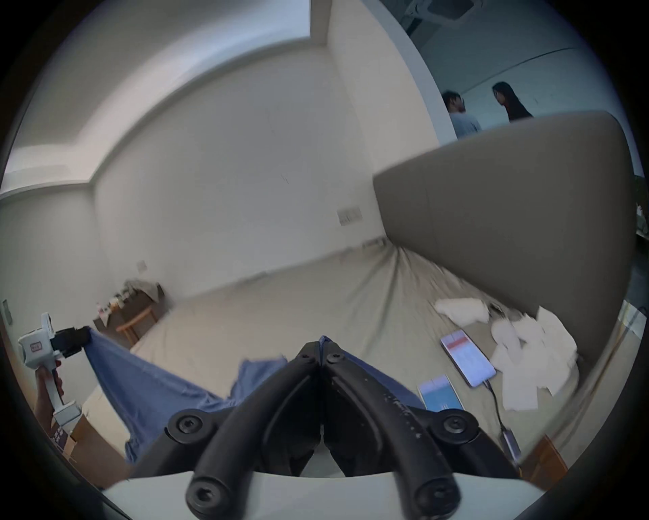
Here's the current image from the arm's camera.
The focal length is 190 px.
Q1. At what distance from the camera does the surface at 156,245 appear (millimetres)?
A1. It's roughly 1420 millimetres from the lens.

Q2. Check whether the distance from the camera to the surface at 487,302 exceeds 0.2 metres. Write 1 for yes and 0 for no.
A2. 1

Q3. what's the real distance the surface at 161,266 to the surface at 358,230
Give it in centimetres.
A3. roughly 193.5 centimetres

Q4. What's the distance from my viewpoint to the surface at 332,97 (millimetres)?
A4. 1179 millimetres, roughly.

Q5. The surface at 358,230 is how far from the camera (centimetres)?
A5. 148.6 centimetres.

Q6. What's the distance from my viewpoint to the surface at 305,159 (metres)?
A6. Roughly 1.322 metres from the viewpoint.

